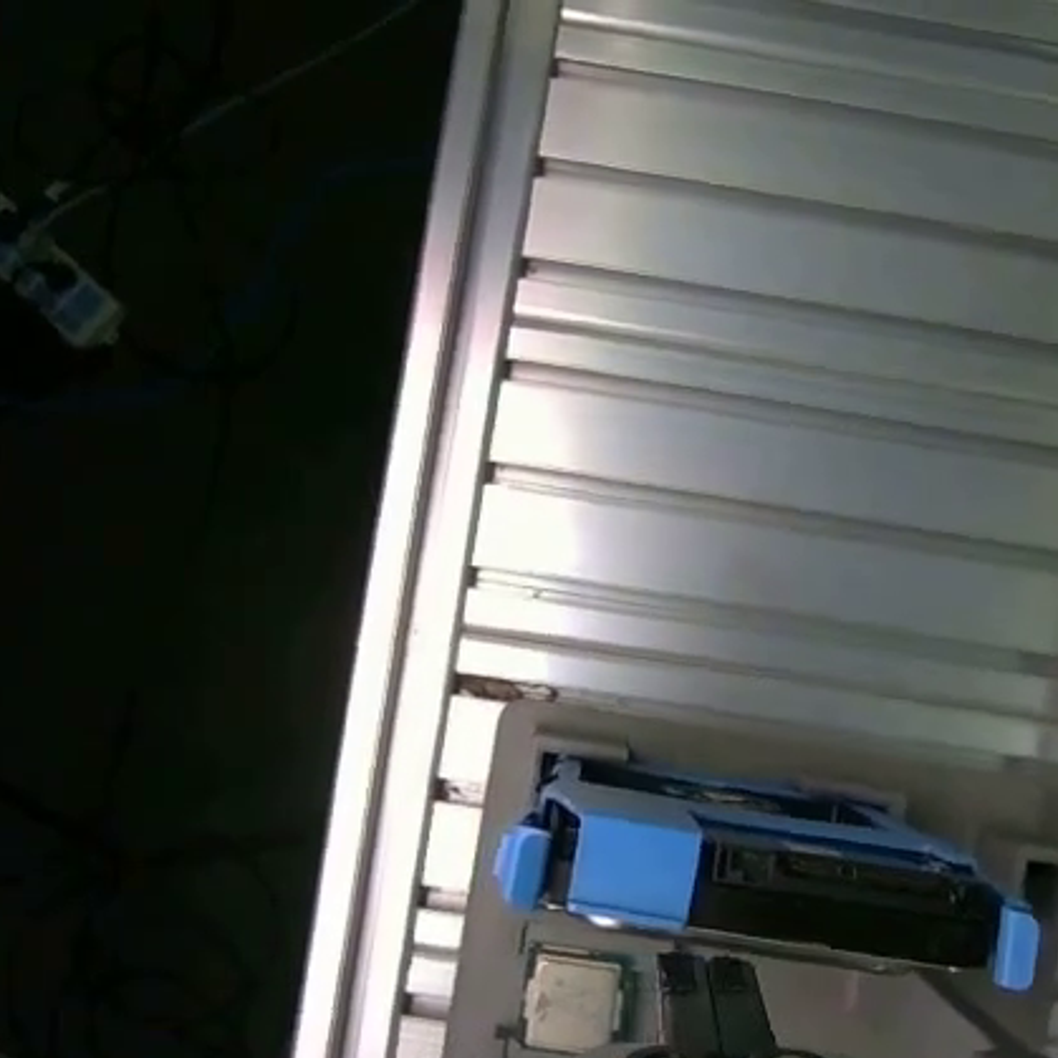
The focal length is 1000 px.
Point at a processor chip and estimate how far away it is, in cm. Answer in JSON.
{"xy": [574, 991], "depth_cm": 34.8}
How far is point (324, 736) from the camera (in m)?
1.187
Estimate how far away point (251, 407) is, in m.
1.203
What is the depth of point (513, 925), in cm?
35.8
